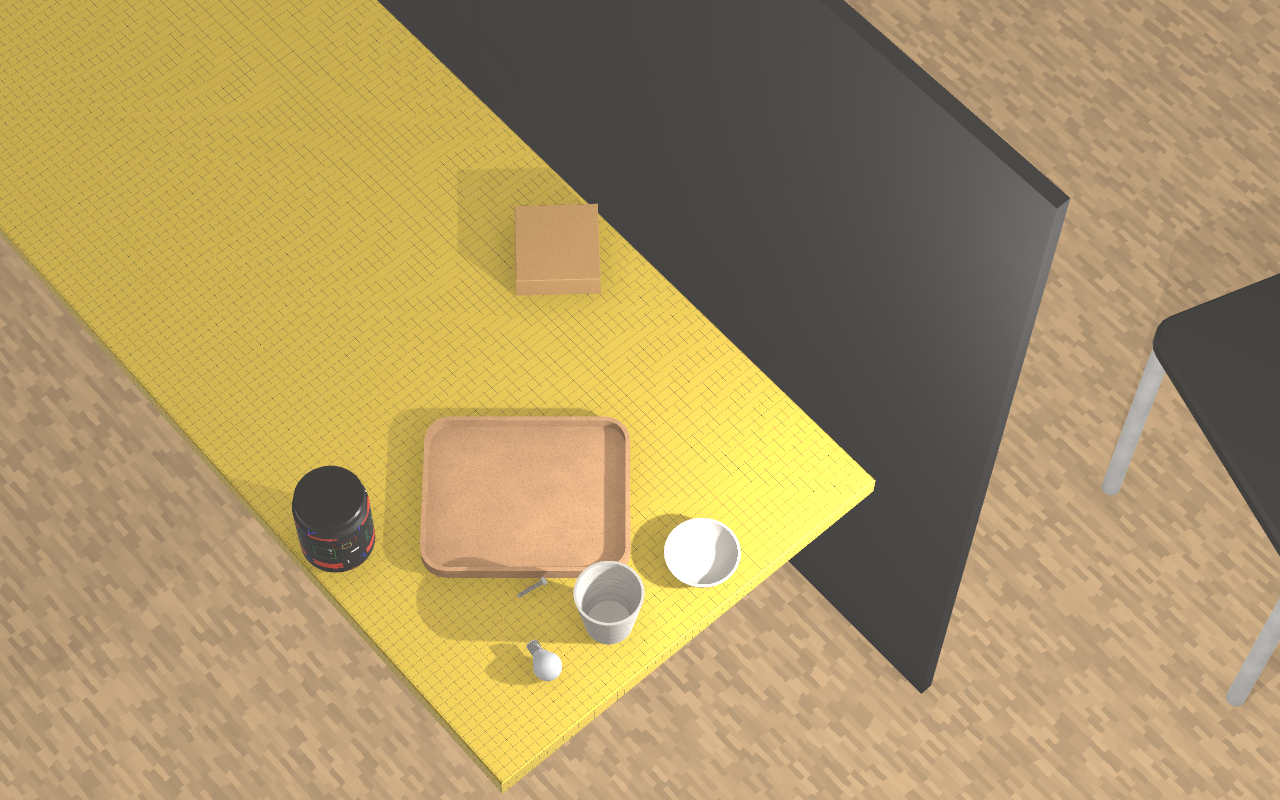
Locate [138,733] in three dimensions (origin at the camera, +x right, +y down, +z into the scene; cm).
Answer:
(-73.1, 48.6, 372.5)

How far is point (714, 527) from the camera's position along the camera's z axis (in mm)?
2832

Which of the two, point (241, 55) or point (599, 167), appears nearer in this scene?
point (241, 55)

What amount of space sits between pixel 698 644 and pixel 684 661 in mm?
35

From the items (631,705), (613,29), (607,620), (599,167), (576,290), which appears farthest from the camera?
(631,705)

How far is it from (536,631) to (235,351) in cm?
49.9

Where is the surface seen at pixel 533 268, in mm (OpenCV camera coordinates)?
(-124, -153, 2974)

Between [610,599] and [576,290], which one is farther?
[576,290]

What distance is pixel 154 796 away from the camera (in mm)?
3679

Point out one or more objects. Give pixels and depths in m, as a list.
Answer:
- box (557,249): 2.987 m
- cup (609,600): 2.802 m

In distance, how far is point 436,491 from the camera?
2866 millimetres

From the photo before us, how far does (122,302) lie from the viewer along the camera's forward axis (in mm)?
2985

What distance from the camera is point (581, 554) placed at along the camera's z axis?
2.830 meters

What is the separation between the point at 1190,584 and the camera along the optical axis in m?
3.859

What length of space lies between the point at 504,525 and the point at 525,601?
0.095m

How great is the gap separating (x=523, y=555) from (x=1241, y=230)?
179.5 cm

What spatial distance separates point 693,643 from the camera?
3.803 meters

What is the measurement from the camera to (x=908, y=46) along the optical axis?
4339mm
